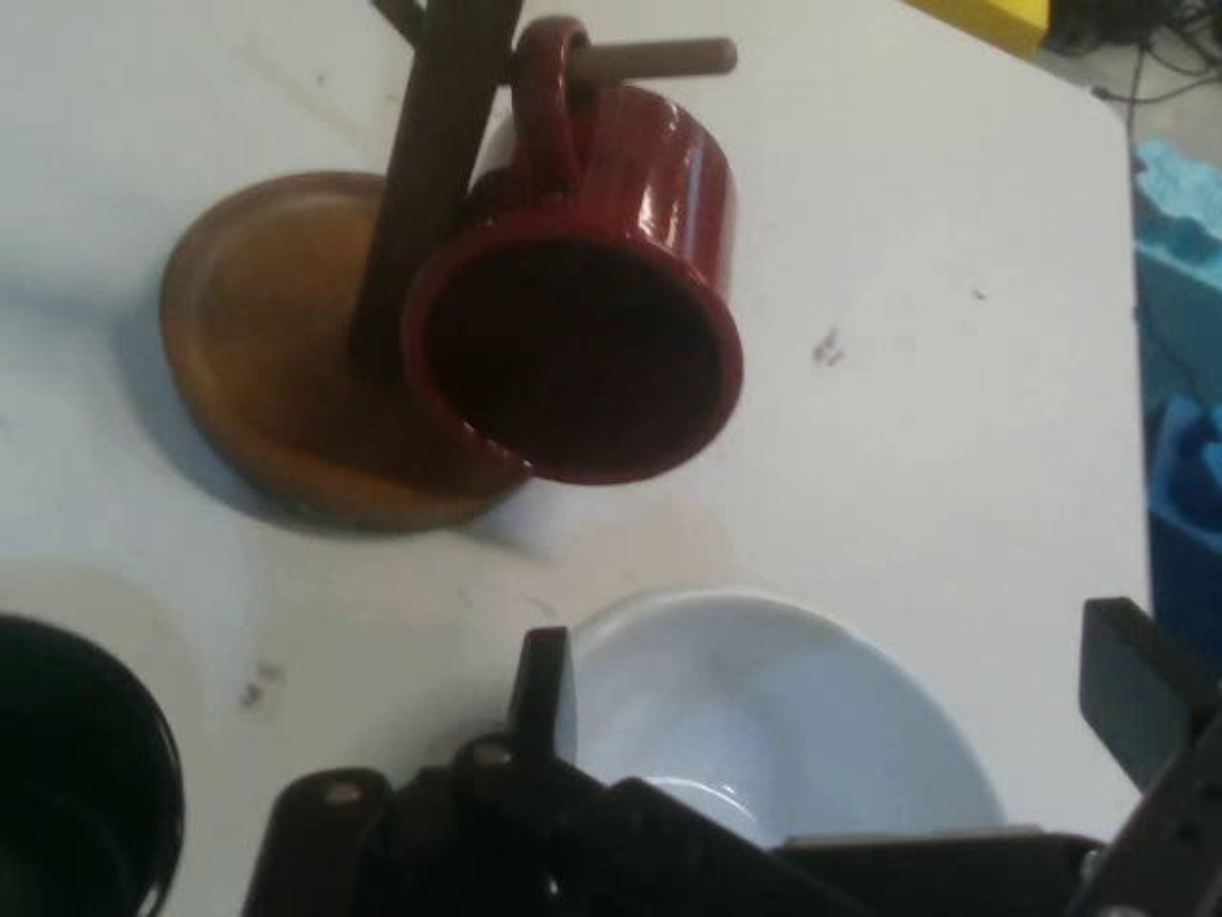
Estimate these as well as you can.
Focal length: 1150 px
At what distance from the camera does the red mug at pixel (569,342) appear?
approx. 39.1 centimetres

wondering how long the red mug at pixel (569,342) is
approx. 12.0 centimetres

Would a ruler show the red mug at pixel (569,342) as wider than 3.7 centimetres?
yep

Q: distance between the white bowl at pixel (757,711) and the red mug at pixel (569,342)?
approx. 13.6 centimetres

